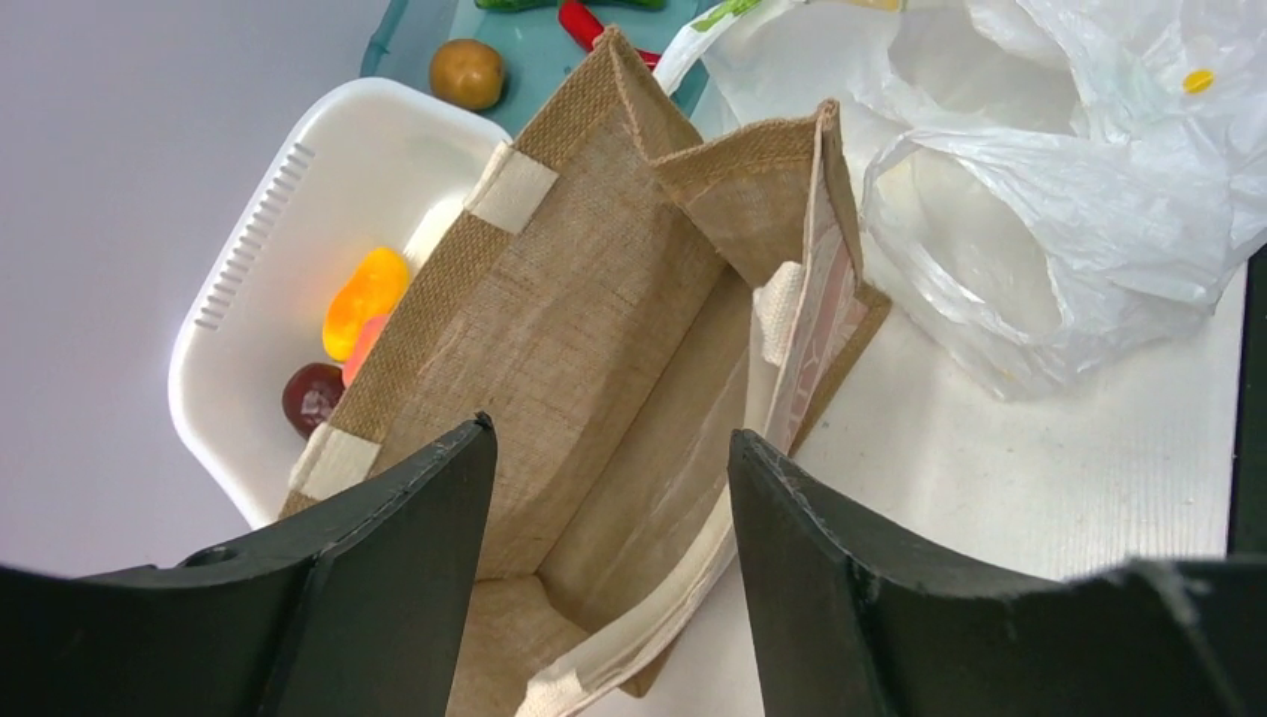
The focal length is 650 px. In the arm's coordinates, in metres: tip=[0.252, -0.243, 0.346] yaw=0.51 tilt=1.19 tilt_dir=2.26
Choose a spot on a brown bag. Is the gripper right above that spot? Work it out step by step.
Brown bag: at (598, 330)
Going straight down, the gripper lands at: (828, 509)
Offset right in the picture ≈ -0.108 m
Offset up in the picture ≈ 0.102 m
Picture right, in the arm's axes = (cos(yaw), sin(yaw)) = (cos(0.51), sin(0.51)) = (0.873, 0.488)
Picture up, in the arm's axes = (-sin(yaw), cos(yaw)) = (-0.488, 0.873)
Move = offset right × picture right + offset up × picture up = -0.108 × (0.873, 0.488) + 0.102 × (-0.488, 0.873) = (-0.144, 0.036) m
Target = tip + move = (0.252, -0.243) + (-0.144, 0.036) = (0.108, -0.207) m
Length of the move = √((-0.144)² + 0.036²) = 0.148 m
Lined up (within 0.02 m)? 0.148 ≥ 0.02, so no
